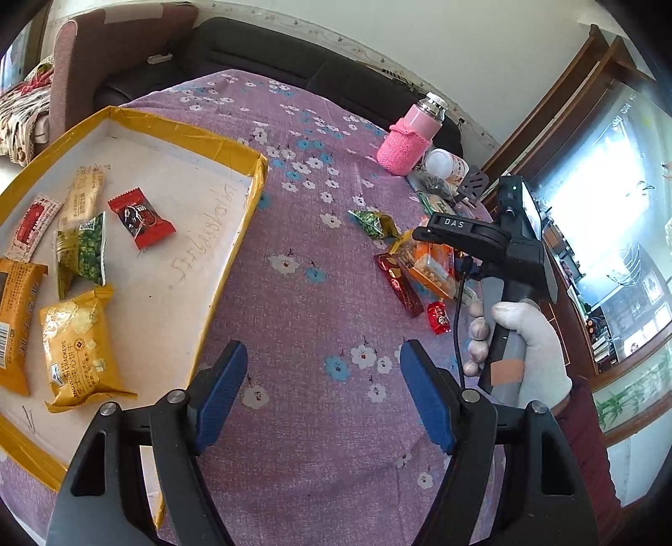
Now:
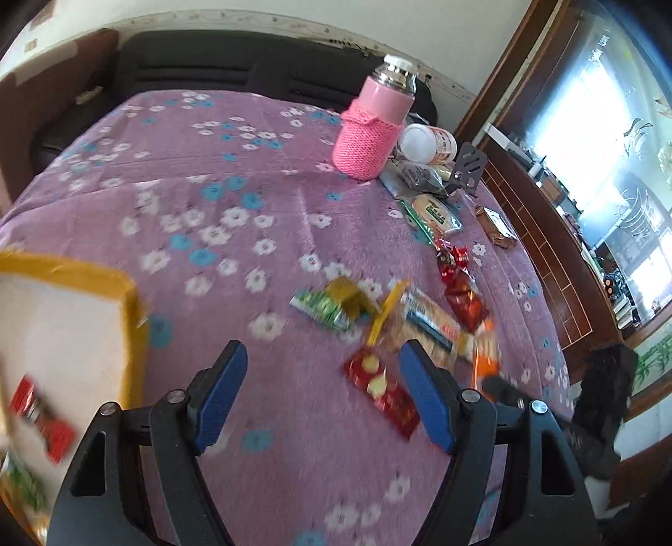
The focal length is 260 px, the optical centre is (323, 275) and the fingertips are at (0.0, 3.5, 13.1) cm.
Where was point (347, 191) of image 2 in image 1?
[384, 176]
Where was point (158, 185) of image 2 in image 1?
[267, 127]
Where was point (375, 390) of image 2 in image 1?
[393, 274]
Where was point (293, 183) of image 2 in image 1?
[352, 159]
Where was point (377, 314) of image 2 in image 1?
[397, 238]
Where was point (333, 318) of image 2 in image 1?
[373, 224]
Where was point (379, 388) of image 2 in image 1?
[396, 274]
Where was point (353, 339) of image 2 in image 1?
[381, 247]
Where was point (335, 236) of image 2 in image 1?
[374, 194]
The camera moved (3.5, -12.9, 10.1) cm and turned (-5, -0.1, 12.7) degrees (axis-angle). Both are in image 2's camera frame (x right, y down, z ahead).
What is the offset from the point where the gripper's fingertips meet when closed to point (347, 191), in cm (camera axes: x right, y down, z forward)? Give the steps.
Match in image 1: (384, 176)
Lens distortion: too large to triangulate
Depth by eye ~ 31.7 cm
Right of the camera ~ 3.0 cm
Down from the camera ~ -10.6 cm
From the fingertips = (right, down, depth) - fingertips = (3.0, -10.6, 31.7) - (0.0, 3.5, 13.1) = (3.0, -14.1, 18.6) cm
If I closed now, would that point be between the fingertips? no
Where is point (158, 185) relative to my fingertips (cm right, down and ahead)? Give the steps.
Match in image 1: (267, 127)
Lens distortion: too large to triangulate
Depth by eye ~ 20.3 cm
Right of the camera ~ -15.9 cm
Down from the camera ~ -8.7 cm
From the fingertips = (right, down, depth) - fingertips = (-15.9, -8.7, 20.3) - (0.0, 3.5, 13.1) = (-15.9, -12.2, 7.2) cm
If I closed now, would that point be between the fingertips? no
